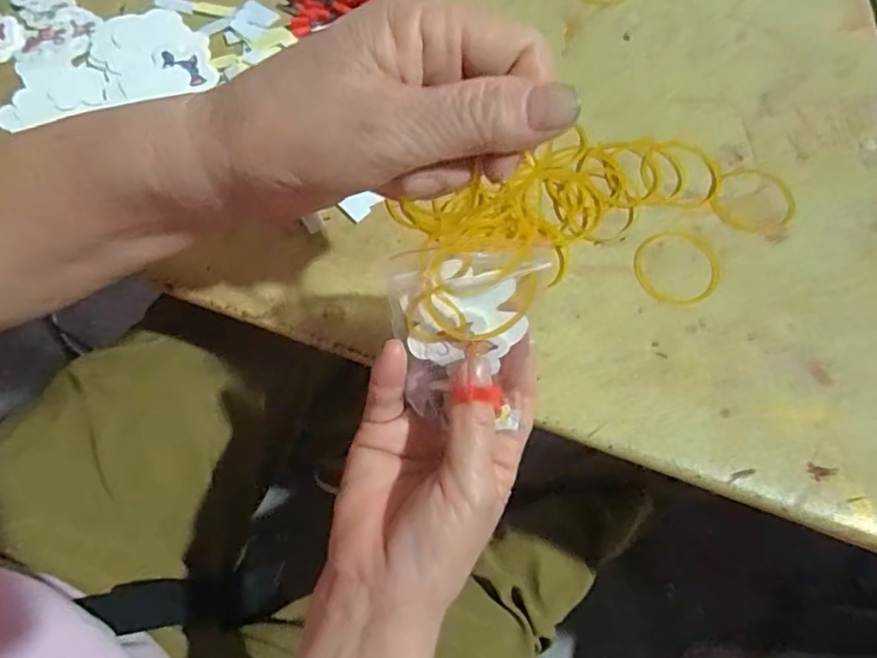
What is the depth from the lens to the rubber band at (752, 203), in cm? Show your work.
Opposite edges: (709, 203), (795, 203)
True size across the line of sight ≈ 5.3 cm
Apparent size = 795 − 709 = 86 px
Focal length ≈ 570 px
Depth = focal length × true size ÷ apparent size = 570 × 5.3 ÷ 86 = 35.1 cm
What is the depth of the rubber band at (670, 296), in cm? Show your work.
Opposite edges: (632, 267), (720, 267)
True size across the line of sight ≈ 5.1 cm
Apparent size = 720 − 632 = 88 px
Depth = focal length × true size ÷ apparent size = 570 × 5.1 ÷ 88 = 33.0 cm
